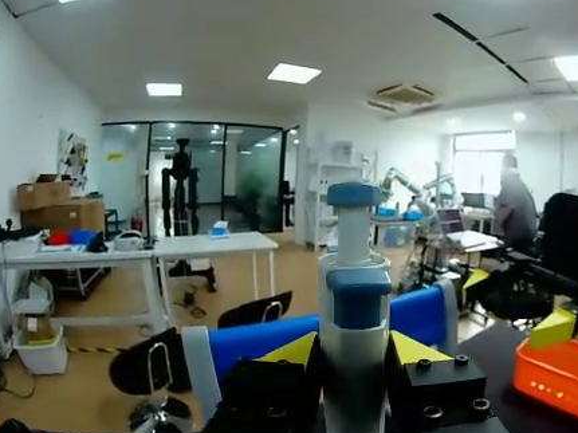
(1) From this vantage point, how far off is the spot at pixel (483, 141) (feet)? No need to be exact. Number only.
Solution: 16
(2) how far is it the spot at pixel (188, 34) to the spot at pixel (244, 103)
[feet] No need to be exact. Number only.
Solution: 9
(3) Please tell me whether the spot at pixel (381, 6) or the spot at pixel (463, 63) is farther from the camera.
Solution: spot at pixel (463, 63)
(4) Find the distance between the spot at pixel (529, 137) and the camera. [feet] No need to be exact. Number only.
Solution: 12
